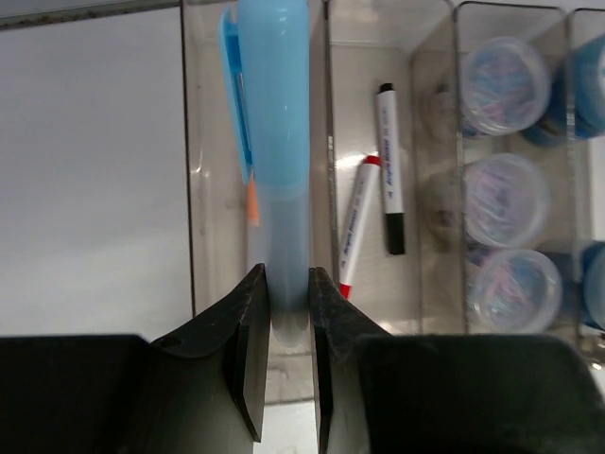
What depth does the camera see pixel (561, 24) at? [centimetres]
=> 23
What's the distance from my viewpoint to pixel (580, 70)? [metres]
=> 0.23
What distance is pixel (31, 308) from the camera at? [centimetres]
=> 23
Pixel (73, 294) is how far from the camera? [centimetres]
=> 24
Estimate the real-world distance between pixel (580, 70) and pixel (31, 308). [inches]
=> 15
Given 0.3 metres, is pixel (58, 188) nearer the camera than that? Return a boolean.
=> true
